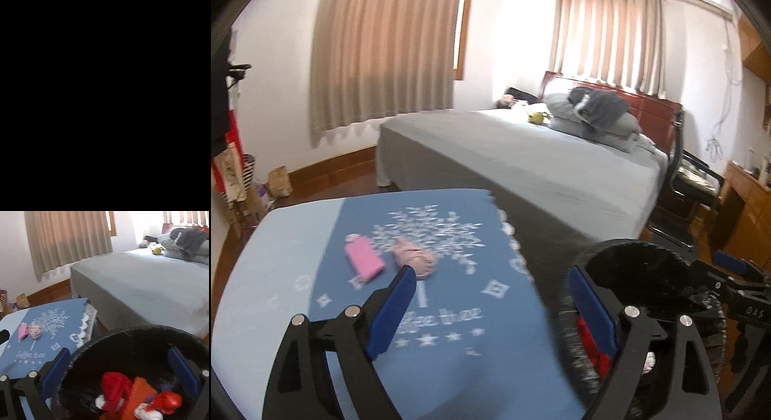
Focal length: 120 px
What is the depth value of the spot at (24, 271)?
Approximately 6 feet.
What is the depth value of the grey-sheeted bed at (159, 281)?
Approximately 2 feet.
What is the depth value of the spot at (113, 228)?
Approximately 7 feet.
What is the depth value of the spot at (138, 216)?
Approximately 7 feet.
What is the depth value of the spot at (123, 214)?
Approximately 6 feet.
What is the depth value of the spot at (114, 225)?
Approximately 7 feet.
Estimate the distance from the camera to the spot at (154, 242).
Approximately 7 feet.
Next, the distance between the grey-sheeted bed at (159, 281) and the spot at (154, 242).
Approximately 7 feet.
